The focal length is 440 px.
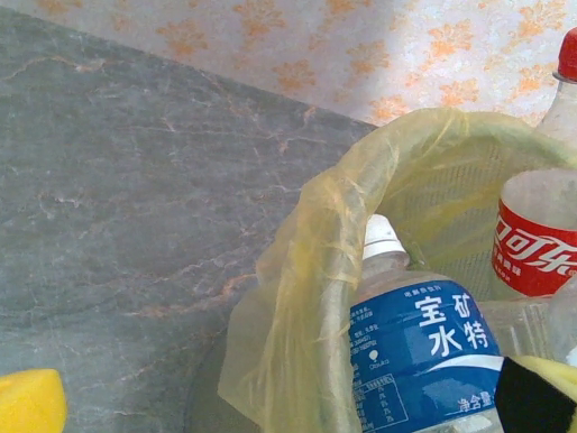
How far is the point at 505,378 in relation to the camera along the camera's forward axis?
9.1 cm

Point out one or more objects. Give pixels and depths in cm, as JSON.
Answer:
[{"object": "blue-labelled bottle", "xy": [424, 361], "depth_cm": 15.1}]

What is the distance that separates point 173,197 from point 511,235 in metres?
0.32

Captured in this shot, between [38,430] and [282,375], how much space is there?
85 millimetres

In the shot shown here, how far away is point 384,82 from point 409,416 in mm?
496

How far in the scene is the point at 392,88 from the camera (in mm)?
581

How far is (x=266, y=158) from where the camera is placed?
20.71 inches

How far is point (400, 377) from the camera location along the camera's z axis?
0.497 feet

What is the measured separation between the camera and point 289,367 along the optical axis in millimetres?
151

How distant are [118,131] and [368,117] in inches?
13.51

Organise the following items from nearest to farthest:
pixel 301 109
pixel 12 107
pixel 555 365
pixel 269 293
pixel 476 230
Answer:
pixel 555 365, pixel 269 293, pixel 476 230, pixel 12 107, pixel 301 109

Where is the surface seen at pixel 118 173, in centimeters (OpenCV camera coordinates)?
(-17.0, -4.3, 43.4)

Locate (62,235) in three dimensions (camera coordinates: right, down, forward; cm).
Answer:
(-20.1, 1.6, 38.4)

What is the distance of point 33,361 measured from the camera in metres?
0.33

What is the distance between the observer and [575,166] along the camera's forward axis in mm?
211

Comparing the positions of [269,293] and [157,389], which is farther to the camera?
[157,389]

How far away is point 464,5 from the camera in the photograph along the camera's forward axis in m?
0.48

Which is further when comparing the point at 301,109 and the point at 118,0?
the point at 301,109
